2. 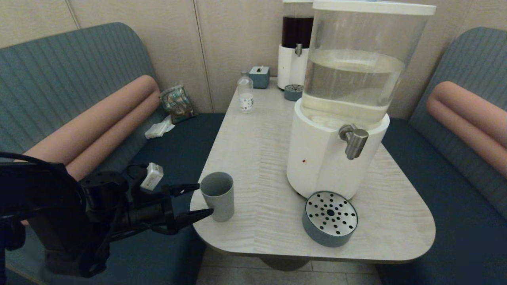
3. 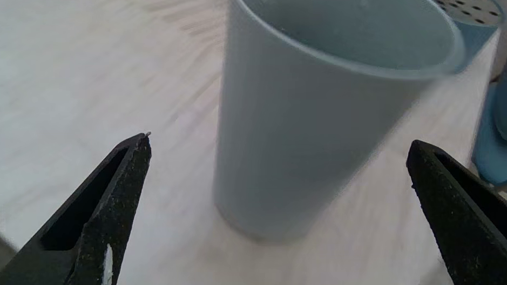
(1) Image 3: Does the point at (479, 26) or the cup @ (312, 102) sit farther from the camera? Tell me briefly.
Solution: The more distant is the point at (479, 26).
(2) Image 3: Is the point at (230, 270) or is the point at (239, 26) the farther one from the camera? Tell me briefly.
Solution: The point at (230, 270) is more distant.
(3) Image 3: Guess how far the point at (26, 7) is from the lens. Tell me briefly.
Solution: Looks like 31.4cm.
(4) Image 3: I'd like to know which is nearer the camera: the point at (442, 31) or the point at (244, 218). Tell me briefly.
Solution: The point at (442, 31) sits closer.
